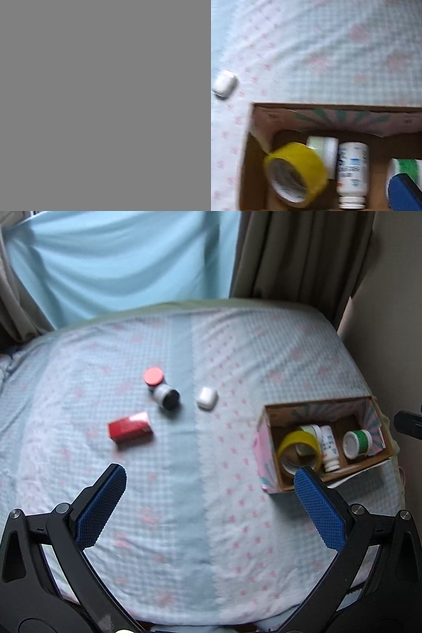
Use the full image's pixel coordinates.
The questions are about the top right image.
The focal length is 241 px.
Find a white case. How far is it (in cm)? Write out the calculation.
Pixel: (224, 84)
Opposite edges: (218, 97), (232, 72)
Size in the image = √((232 - 218)² + (97 - 72)²) = 29 px
True size ≈ 6.1 cm
Distance = focal length · true size / size in the image = 241 · 6.1 / 29 = 50.7 cm
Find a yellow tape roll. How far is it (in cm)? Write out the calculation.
Pixel: (300, 165)
Opposite edges: (280, 146), (313, 202)
Size in the image = √((313 - 280)² + (202 - 146)²) = 65 px
True size ≈ 9.7 cm
Distance = focal length · true size / size in the image = 241 · 9.7 / 65 = 36.0 cm
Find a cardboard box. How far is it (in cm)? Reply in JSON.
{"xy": [246, 181], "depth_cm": 34.0}
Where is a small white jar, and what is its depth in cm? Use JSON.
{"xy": [324, 148], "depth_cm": 36.1}
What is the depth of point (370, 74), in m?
0.467
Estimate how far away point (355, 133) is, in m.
0.418
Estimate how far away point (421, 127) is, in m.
0.372
